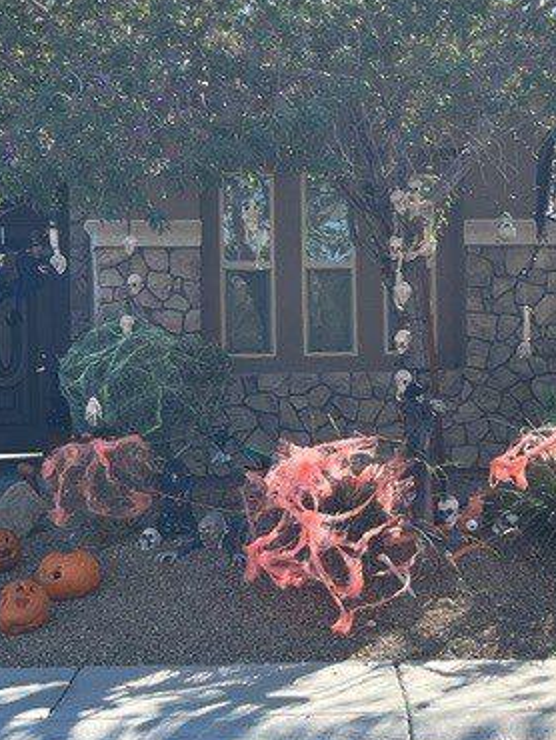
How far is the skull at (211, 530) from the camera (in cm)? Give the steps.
Opposite edges: (212, 510), (212, 550)
Actual size ≈ 28.3 cm
Size in the image = 550 − 510 = 40 px
Focal length ≈ 1490 px
Depth = focal length × actual size / size in the image = 1490 × 28.3 / 40 = 1054.2 cm
